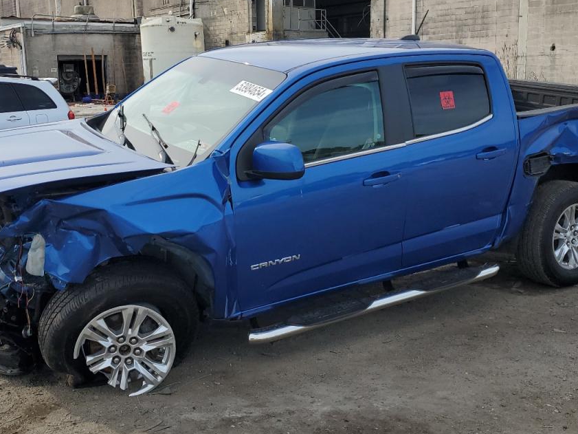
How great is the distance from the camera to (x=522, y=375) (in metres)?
4.05

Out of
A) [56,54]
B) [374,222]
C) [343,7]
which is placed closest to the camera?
[374,222]

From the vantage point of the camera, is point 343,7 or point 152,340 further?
point 343,7

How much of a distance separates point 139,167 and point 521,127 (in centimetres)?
283

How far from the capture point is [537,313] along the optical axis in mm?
4997

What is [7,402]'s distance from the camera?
3.71 m

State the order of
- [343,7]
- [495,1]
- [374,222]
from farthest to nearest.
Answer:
[343,7]
[495,1]
[374,222]

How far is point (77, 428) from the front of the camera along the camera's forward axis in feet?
11.3

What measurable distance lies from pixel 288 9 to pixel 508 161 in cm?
2781

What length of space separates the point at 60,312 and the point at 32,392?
2.05ft

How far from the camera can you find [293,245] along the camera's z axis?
393 cm

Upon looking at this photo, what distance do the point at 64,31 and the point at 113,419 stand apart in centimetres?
3049

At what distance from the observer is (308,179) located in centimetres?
391

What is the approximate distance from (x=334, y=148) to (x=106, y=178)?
138 cm

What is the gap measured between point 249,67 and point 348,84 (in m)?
0.67

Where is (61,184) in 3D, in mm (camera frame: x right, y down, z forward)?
(-1177, -167, 3452)

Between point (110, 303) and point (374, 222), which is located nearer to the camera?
point (110, 303)

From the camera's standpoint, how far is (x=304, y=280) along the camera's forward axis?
4.06 m

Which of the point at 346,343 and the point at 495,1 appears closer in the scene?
the point at 346,343

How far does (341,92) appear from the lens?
13.6ft

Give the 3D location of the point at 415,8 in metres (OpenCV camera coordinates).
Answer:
(4.53, -7.47, 24.03)

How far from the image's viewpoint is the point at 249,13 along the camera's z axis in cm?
3133

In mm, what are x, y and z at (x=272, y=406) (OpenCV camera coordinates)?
(-91, 1043, 3700)
